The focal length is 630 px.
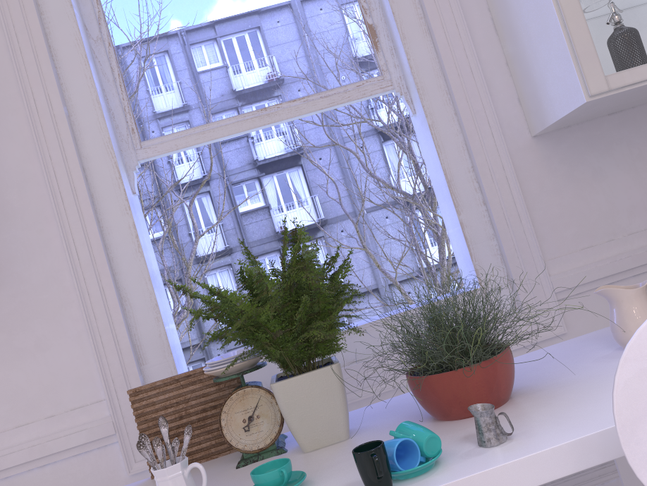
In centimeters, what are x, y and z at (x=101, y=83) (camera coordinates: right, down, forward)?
(-76, -55, 215)

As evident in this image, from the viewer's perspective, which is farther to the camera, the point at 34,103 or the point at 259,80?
the point at 259,80

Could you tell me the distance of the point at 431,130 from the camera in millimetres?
2103

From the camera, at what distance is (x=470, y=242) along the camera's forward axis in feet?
6.82

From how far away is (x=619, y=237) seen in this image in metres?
2.07

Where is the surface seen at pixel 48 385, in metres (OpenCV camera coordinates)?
(-0.84, 0.44, 1.93)

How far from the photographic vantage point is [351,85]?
2206 millimetres

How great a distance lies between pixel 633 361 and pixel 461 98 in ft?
4.58

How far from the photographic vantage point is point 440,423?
132 centimetres

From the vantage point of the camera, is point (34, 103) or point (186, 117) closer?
point (34, 103)

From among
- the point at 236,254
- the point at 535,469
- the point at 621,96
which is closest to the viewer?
the point at 535,469

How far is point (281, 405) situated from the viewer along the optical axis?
1393 millimetres

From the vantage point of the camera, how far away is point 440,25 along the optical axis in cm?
210

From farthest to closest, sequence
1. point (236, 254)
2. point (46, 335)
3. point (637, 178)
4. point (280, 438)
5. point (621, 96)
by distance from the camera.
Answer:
point (236, 254), point (637, 178), point (46, 335), point (621, 96), point (280, 438)

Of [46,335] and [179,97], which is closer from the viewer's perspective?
[46,335]

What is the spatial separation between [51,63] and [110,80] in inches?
7.8

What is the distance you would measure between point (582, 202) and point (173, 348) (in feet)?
4.70

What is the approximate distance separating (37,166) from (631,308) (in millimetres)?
1743

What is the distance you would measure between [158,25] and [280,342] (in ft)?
4.41

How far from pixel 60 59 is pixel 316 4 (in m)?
0.89

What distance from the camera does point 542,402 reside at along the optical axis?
1244 mm

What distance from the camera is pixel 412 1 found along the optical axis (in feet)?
7.01

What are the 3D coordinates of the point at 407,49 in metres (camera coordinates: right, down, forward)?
(0.28, -0.66, 2.12)
